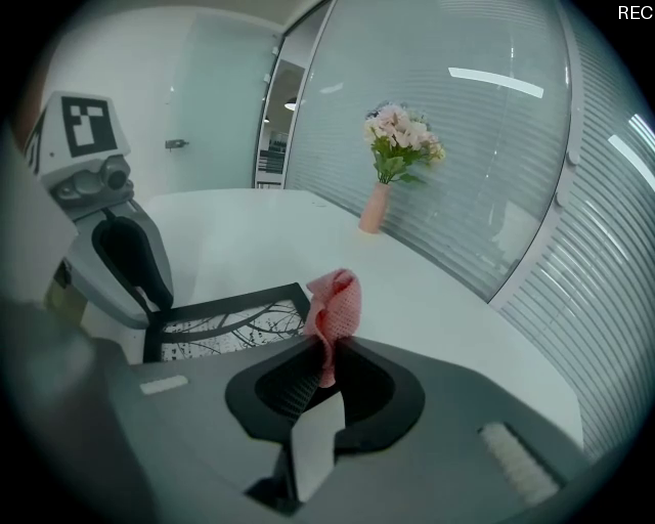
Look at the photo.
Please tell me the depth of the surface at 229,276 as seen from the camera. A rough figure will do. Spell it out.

Seventeen centimetres.

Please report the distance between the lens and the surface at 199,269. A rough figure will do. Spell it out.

Sixteen centimetres.

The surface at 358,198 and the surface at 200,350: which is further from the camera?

The surface at 358,198.

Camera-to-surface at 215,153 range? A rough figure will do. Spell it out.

One hundred thirteen centimetres.

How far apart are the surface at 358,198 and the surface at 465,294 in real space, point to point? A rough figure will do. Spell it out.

Forty-two centimetres.

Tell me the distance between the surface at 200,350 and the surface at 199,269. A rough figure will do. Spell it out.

Twelve centimetres.

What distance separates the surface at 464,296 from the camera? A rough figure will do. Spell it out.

Twenty-five centimetres.

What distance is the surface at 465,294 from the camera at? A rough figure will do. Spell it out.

Twenty-six centimetres.

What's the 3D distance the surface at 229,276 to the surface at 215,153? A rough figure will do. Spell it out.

One hundred seventy-three centimetres.

